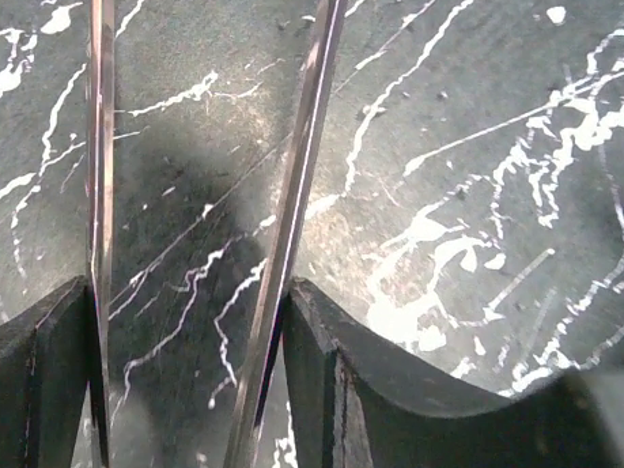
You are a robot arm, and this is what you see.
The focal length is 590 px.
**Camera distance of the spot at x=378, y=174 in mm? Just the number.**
181

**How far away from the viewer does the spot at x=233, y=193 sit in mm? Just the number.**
173

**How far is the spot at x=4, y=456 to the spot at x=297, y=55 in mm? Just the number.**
133

